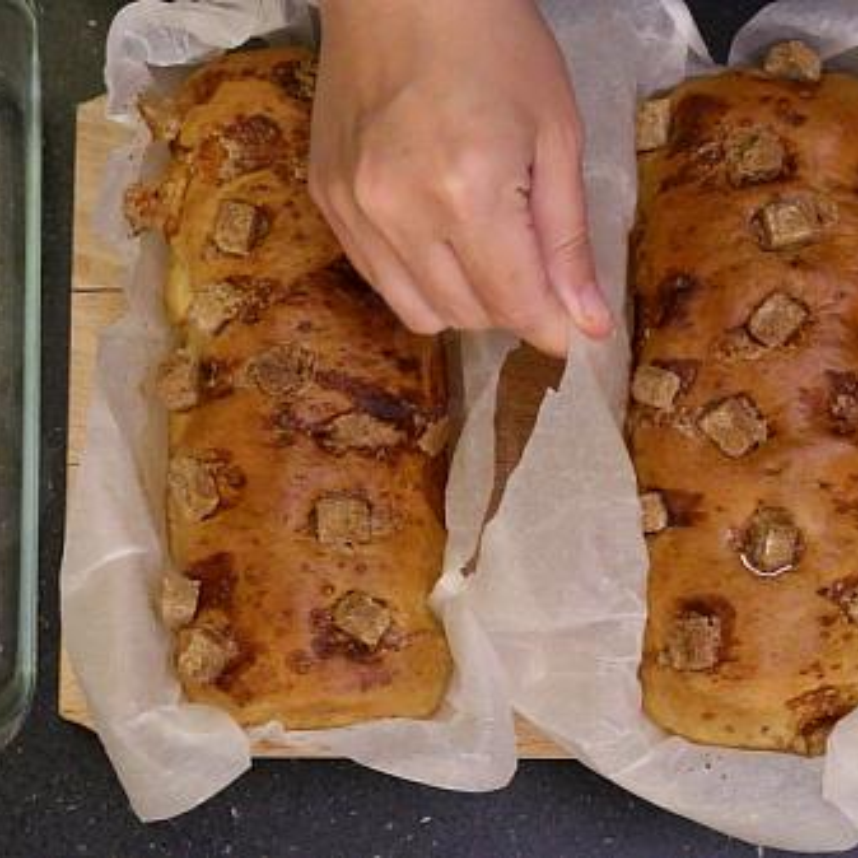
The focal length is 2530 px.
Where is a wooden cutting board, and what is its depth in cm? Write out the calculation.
Pixel: (108, 309)
Edges: (77, 258), (561, 752)
Size in pixels = sqrt((561 - 77)^2 + (752 - 258)^2) = 692 px
Actual size ≈ 25.5 cm
Depth = focal length * actual size / size in pixels = 2530 * 25.5 / 692 = 93.2 cm
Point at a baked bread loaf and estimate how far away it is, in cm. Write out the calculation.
Pixel: (772, 400)
Edges: (767, 747), (782, 44)
Size in pixels = sqrt((782 - 767)^2 + (747 - 44)^2) = 703 px
Actual size ≈ 24.2 cm
Depth = focal length * actual size / size in pixels = 2530 * 24.2 / 703 = 87.1 cm
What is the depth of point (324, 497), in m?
0.87
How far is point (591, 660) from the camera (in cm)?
87.0
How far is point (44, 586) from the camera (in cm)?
97.7
